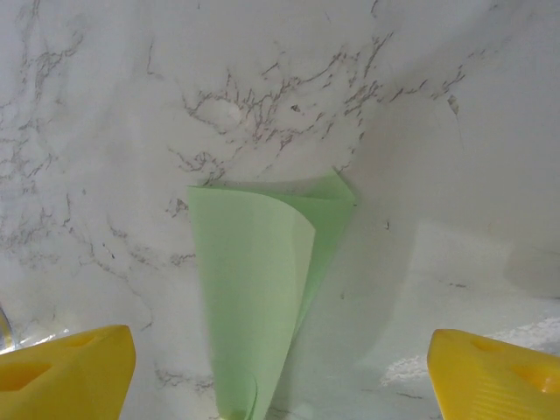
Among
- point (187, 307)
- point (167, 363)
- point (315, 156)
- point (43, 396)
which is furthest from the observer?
point (167, 363)

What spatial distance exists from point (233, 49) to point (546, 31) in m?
0.10

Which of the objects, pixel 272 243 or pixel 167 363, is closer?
pixel 272 243

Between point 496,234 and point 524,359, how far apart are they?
0.151ft

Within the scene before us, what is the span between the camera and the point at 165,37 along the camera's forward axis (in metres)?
0.15

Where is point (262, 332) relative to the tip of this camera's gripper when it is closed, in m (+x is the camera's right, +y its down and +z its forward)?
(-0.009, 0.021, 0.071)

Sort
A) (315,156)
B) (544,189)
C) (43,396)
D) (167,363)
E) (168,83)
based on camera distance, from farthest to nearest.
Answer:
(167,363), (168,83), (315,156), (544,189), (43,396)

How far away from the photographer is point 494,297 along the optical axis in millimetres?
112

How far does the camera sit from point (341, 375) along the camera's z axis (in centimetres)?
15.3

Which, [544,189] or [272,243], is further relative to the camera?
[272,243]

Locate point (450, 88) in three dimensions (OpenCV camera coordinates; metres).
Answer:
(0.051, -0.037, 0.103)

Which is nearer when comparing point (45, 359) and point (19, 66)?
point (45, 359)

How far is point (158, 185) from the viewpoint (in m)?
0.18

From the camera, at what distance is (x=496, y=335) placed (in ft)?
0.38

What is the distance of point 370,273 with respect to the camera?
5.22 inches

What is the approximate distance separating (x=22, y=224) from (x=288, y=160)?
0.25 m

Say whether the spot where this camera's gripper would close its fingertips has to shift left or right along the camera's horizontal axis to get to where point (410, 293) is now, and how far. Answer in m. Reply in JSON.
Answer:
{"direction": "right", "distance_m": 0.048}

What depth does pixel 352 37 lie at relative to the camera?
0.11 meters

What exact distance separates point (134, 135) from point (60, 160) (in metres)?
0.08

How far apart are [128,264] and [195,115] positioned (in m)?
0.11

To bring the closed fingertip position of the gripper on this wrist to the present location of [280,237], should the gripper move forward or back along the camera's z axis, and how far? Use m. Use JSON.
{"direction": "forward", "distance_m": 0.050}

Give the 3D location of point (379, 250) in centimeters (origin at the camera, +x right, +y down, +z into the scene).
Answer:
(3.7, 1.4, 12.8)

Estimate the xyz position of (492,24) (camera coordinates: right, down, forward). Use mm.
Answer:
(58, -52, 94)

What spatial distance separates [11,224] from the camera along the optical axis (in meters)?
0.28

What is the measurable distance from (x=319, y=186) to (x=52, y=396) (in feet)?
0.33

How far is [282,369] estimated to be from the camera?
0.17 metres

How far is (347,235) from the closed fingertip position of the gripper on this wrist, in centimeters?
5.5
